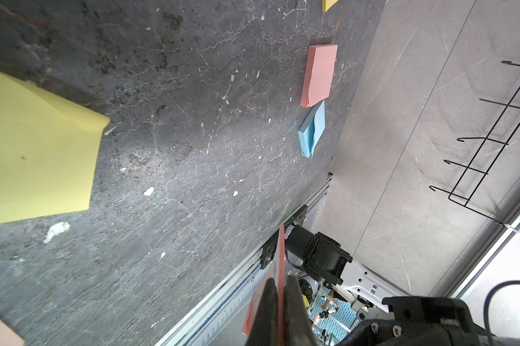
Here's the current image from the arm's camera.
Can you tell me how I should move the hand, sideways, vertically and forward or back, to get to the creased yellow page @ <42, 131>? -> Left: 0.111 meters / up: 0.061 meters / forward: 0.031 meters.
